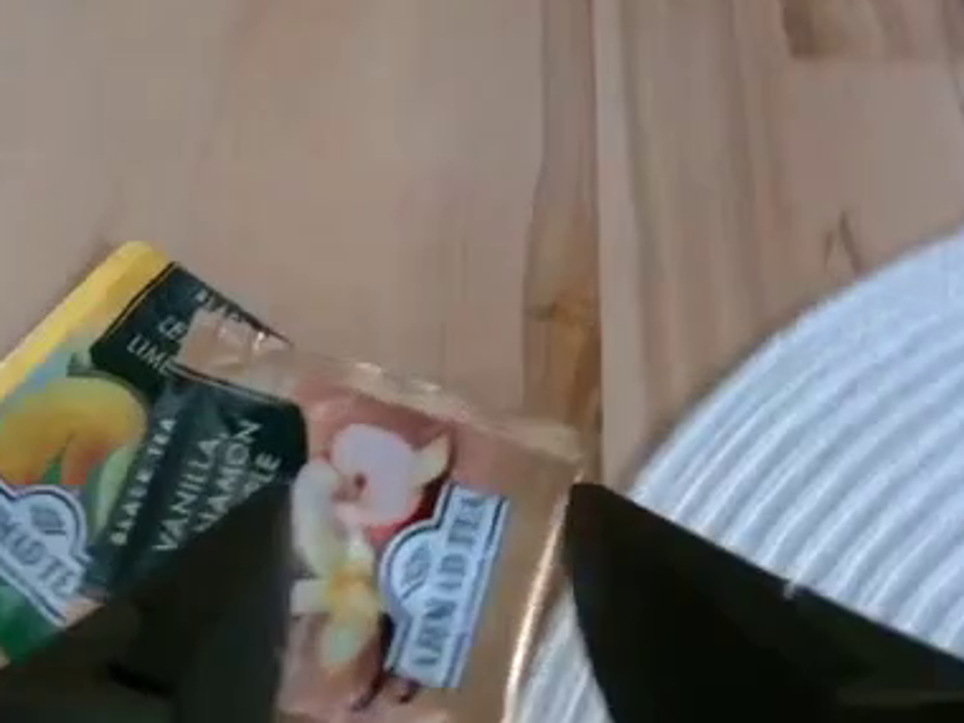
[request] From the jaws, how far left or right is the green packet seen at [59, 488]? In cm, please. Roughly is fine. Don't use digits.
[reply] seven centimetres left
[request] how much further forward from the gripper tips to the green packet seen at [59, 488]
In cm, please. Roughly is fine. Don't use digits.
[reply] four centimetres
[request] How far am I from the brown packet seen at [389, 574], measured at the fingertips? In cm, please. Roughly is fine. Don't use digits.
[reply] four centimetres
